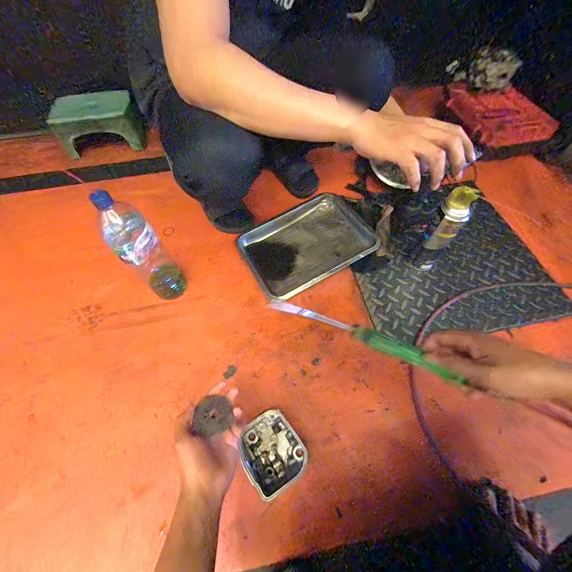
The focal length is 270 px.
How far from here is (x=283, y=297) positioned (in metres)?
0.694

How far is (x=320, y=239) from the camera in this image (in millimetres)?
779

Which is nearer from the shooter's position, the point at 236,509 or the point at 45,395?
the point at 236,509

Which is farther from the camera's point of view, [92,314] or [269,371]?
[92,314]

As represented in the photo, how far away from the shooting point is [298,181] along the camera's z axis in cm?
94.3

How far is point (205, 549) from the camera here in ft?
0.997

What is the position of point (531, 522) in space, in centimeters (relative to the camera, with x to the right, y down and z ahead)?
(40.9, 39.4, 44.6)

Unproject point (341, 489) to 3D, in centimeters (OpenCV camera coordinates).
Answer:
(10.3, 37.7, 49.7)

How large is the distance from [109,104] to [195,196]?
0.520 meters

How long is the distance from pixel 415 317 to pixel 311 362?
0.937 ft

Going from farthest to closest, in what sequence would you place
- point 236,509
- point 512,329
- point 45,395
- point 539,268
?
1. point 539,268
2. point 512,329
3. point 45,395
4. point 236,509

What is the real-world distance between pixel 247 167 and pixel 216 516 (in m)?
0.856

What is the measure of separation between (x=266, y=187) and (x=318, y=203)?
0.594ft

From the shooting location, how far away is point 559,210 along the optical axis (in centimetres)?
80.8

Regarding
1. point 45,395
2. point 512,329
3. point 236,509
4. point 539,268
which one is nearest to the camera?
point 236,509

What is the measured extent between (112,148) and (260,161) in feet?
2.013

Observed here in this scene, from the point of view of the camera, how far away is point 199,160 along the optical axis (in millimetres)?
791

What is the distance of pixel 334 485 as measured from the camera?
50.2cm

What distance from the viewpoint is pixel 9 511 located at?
0.468m

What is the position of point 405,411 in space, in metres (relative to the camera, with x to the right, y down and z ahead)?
(0.251, 0.262, 0.560)

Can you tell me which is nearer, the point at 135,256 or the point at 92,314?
the point at 135,256

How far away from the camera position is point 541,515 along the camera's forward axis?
0.484 metres

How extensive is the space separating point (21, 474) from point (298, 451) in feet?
1.683
